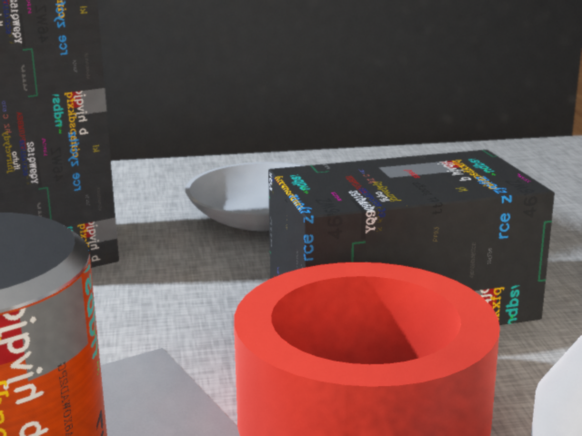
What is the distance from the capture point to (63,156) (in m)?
0.503

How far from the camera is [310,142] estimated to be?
80.3cm

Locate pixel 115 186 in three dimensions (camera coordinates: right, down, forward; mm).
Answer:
(-128, -23, 667)

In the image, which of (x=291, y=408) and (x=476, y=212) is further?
(x=476, y=212)

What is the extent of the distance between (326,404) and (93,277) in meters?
0.234

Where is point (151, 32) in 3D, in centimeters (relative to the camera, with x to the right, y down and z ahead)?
(-11.4, -15.1, 74.8)

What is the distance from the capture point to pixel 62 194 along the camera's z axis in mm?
510

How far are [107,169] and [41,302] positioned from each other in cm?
26.8

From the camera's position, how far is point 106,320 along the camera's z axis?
473 mm

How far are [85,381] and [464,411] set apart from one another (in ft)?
0.460

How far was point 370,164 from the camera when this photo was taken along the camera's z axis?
48.4cm

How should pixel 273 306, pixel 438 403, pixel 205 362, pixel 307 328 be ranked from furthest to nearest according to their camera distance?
pixel 205 362 → pixel 307 328 → pixel 273 306 → pixel 438 403

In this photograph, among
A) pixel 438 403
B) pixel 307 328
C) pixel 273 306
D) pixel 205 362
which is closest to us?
pixel 438 403

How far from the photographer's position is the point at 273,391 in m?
0.339

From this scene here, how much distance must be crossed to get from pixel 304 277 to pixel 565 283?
0.180 metres

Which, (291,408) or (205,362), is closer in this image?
(291,408)

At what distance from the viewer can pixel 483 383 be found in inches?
13.58

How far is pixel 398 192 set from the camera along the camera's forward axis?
1.458 feet

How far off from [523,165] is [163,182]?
0.898 feet

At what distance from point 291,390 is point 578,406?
12.0cm

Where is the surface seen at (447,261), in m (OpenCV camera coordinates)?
(0.076, 0.021, 0.442)

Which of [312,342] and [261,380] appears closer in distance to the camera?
[261,380]

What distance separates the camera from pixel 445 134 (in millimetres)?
820
